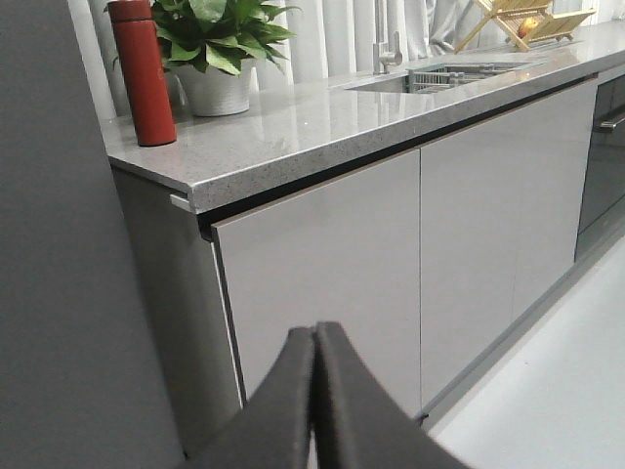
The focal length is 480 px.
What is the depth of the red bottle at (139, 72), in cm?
77.3
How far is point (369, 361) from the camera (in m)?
1.032
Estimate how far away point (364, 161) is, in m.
0.883
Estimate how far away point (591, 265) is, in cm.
211.3
